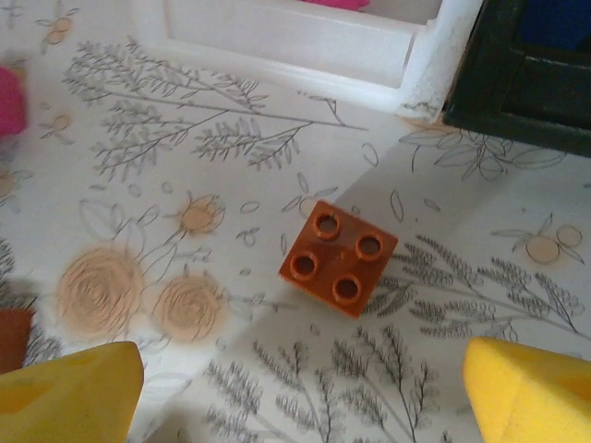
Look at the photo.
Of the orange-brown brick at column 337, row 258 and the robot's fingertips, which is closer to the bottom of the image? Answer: The robot's fingertips are nearer the bottom of the image than the orange-brown brick at column 337, row 258.
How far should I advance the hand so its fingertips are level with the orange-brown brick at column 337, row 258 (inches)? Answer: Approx. 1.5 inches.
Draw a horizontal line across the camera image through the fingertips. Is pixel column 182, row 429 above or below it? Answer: In the camera image, pixel column 182, row 429 is below the fingertips.
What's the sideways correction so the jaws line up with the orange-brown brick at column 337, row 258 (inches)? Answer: Roughly 0.5 inches right.
